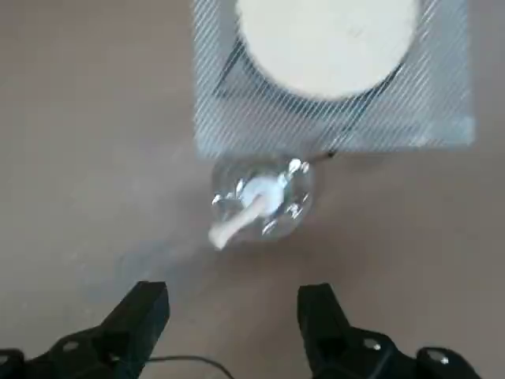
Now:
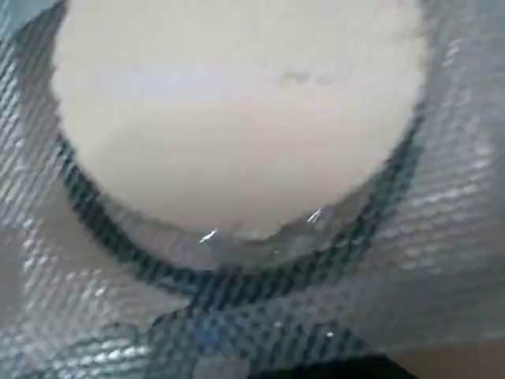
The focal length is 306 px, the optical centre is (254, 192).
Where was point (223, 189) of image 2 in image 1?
[313, 67]
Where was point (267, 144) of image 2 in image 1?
[337, 52]
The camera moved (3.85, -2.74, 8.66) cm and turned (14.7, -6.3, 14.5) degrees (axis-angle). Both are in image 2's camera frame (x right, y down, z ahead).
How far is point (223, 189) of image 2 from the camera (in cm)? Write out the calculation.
Same point in image 1: (313, 67)
Lens distortion: small
Without the rotation = (313, 67) rotated by (-14.7, 6.3, -14.5) degrees = (321, 135)
Disparity in x = 321 - 223 = 98 px
Pixels from centre = 321 - 254 = 67 px
Depth = (focal length * move right - pixels from centre * move ahead) / disparity = (306 * 3.85 - 67 * 8.66) / 98 = (1178.1 - 580.22) / 98 = 597.88 / 98 = 6.1 cm
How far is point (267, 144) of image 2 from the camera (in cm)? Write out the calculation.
Same point in image 1: (337, 52)
Lens distortion: small
Without the rotation = (337, 52) rotated by (-14.7, 6.3, -14.5) degrees = (339, 116)
Disparity in x = 339 - 267 = 72 px
Pixels from centre = 339 - 254 = 85 px
Depth = (focal length * move right - pixels from centre * move ahead) / disparity = (306 * 3.85 - 85 * 8.66) / 72 = (1178.1 - 736.1) / 72 = 442 / 72 = 6.1 cm
